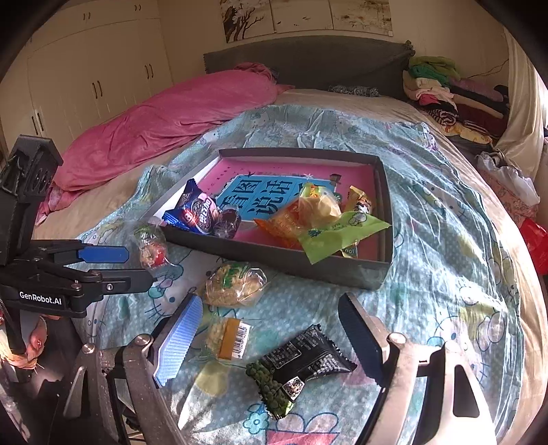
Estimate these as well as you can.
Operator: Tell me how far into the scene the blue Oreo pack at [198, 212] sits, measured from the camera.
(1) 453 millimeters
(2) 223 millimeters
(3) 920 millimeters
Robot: 2
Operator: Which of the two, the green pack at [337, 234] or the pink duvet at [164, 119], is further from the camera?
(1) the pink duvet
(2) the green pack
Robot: 1
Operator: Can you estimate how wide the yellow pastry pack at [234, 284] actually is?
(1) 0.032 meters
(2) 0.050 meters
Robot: 2
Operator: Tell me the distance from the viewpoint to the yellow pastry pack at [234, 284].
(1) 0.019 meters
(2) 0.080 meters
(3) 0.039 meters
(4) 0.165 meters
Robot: 4
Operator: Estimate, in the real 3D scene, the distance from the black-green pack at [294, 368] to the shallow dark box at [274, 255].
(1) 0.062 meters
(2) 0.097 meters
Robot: 2
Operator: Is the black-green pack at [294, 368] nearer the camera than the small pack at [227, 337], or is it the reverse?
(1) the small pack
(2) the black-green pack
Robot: 2
